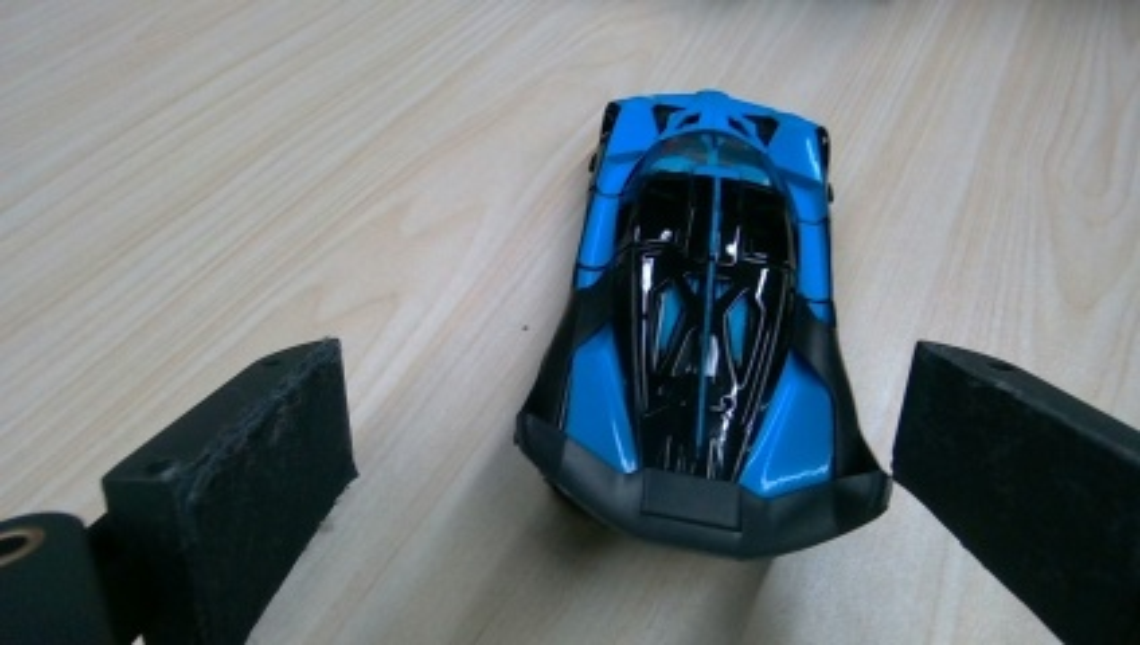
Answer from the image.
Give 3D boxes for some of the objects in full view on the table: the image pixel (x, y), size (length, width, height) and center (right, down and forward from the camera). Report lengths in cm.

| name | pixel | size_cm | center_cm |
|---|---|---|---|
| blue toy car | [692, 388] | [13.7, 6.5, 3.5] | [3.2, -1.1, 14.8] |

